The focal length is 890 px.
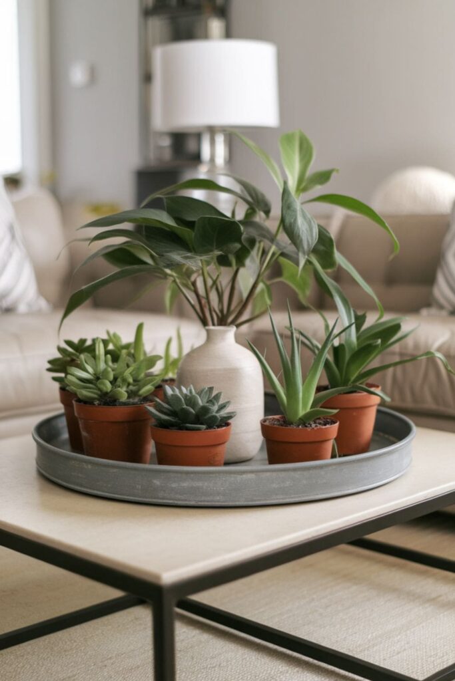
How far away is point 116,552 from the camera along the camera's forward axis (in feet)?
2.74

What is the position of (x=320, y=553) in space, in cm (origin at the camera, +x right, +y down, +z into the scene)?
(19, 42, 177)

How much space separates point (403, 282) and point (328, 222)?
316mm

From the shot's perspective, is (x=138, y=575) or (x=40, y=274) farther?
(x=40, y=274)

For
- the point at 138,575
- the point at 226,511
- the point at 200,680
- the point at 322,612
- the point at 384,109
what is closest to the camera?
the point at 138,575

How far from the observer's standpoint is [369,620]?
57.5 inches

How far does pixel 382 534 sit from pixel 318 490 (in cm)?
97

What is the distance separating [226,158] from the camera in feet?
16.4

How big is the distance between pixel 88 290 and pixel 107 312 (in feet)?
4.78

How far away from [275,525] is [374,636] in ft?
1.91

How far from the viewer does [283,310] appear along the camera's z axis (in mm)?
2742

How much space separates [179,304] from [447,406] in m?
0.97

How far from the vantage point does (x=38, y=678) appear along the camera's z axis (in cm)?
127

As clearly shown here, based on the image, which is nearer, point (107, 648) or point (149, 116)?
point (107, 648)

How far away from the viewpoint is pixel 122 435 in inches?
44.5

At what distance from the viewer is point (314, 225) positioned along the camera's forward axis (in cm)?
115

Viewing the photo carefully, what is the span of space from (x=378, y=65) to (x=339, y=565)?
125 inches

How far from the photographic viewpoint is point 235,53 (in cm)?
347

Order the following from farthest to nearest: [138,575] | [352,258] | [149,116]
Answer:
[149,116]
[352,258]
[138,575]

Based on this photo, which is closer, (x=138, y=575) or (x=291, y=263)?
(x=138, y=575)

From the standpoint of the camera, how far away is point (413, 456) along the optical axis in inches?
48.2

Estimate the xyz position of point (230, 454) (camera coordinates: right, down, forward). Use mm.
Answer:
(4, 152, 1188)

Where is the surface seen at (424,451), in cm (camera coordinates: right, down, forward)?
(28, 16, 126)
